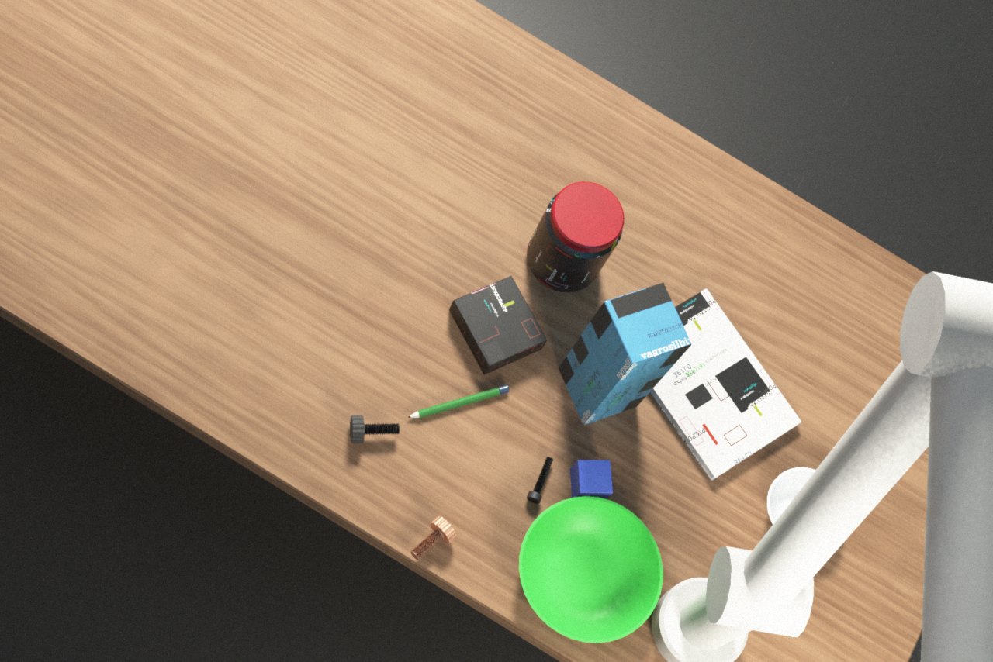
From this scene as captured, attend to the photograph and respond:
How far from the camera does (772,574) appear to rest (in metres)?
1.368

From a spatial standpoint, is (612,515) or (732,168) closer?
(612,515)

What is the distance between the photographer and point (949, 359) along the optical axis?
106.6cm

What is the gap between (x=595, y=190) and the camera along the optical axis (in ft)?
5.408

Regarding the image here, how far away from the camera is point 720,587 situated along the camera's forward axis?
1433 mm

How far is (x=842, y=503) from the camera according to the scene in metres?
1.253

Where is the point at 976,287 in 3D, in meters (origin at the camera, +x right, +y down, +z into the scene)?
(0.333, -0.030, 1.076)

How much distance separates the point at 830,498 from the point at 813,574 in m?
0.129

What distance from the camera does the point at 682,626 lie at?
1.576 metres

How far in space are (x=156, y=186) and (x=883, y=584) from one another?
2.950 ft

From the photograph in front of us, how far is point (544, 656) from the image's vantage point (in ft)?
7.213

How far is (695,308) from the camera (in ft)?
5.719

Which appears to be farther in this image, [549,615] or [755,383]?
[755,383]

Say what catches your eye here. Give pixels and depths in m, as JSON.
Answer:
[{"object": "cube", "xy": [591, 479], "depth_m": 1.621}]

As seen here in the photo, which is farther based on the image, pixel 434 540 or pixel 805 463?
pixel 805 463

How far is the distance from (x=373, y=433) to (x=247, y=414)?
0.133 m

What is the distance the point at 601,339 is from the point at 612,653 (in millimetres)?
327

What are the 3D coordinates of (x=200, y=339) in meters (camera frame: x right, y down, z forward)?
(-0.311, 0.009, 1.630)
